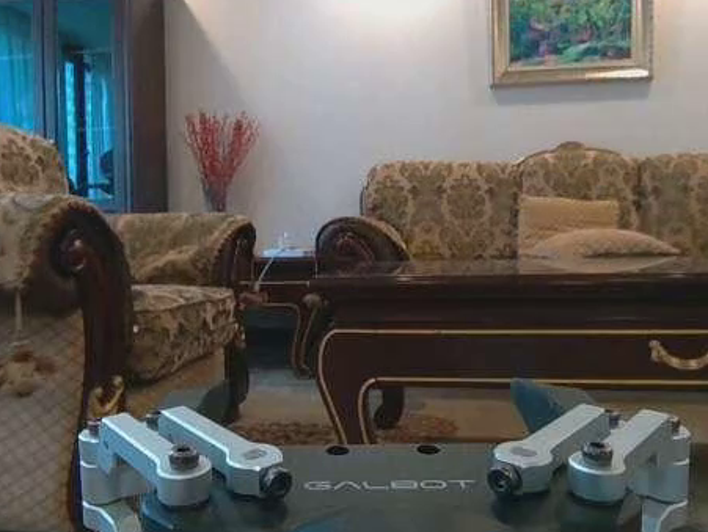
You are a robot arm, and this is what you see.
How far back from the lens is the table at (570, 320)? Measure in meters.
1.14
